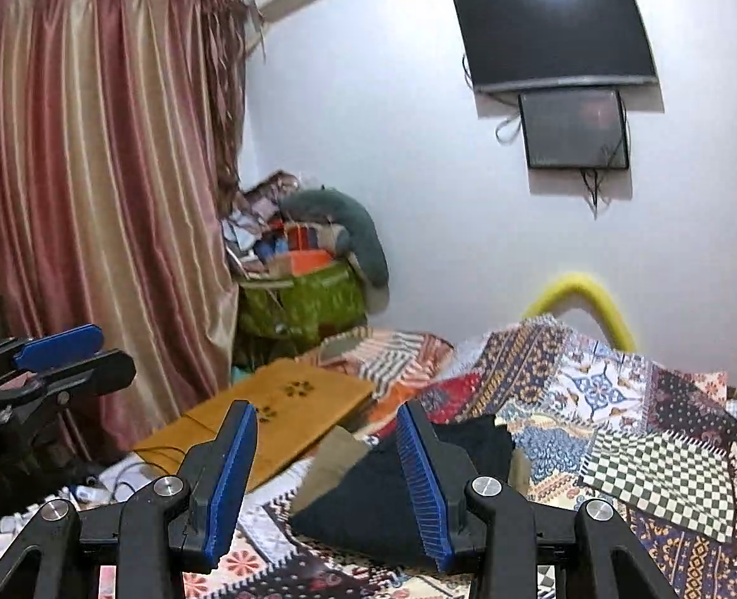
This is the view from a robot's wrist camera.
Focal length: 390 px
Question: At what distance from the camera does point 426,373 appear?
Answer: Close to 41 inches.

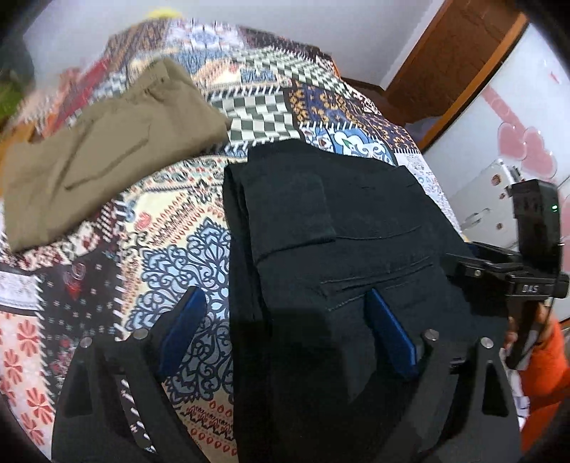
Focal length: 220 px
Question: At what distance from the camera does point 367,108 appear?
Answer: Close to 15 inches.

